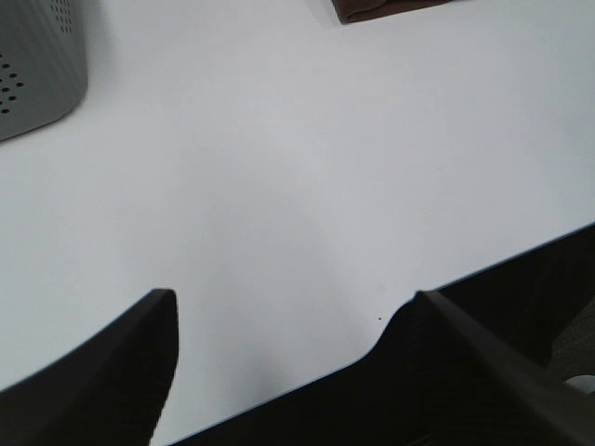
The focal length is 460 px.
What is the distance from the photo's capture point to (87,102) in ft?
1.327

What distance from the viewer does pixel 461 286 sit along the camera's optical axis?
1.168 ft

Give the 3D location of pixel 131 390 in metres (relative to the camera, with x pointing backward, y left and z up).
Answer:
(-0.090, 0.032, -0.036)

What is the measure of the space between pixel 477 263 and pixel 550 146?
0.137 metres

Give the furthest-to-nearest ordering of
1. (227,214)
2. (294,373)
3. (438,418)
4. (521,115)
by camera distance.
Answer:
(521,115), (227,214), (294,373), (438,418)

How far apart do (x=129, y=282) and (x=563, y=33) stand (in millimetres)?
470

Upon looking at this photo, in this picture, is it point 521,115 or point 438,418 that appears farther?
point 521,115

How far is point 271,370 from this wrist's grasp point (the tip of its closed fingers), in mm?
214

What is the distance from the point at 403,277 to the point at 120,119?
0.889ft

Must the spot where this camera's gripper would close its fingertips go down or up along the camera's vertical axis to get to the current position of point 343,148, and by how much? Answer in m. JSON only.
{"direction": "up", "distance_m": 0.079}

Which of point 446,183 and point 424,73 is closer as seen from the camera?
point 446,183

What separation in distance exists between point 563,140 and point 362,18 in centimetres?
22.1

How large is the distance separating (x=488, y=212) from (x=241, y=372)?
23.1 cm

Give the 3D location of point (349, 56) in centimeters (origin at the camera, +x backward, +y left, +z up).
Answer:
(-44.1, -5.1, 14.0)

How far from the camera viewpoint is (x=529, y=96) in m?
0.429

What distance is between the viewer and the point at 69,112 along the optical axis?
39.9 cm

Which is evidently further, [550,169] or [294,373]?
[550,169]

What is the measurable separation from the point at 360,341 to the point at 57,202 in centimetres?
25.6

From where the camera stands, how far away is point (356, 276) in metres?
0.348

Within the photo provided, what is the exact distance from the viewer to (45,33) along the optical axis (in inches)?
12.84

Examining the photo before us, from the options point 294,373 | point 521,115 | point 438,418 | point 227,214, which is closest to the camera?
point 438,418

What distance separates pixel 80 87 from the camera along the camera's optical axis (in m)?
0.392

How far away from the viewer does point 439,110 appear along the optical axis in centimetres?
41.9

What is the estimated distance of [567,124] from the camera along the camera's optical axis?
1.370 feet

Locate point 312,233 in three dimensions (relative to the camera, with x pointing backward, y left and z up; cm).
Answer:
(-36.2, -1.3, -2.5)

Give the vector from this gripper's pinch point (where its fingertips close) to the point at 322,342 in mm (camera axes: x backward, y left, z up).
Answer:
(-206, -19, -67)

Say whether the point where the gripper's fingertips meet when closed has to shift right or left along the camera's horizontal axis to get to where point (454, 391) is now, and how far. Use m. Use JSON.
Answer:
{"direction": "right", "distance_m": 0.032}
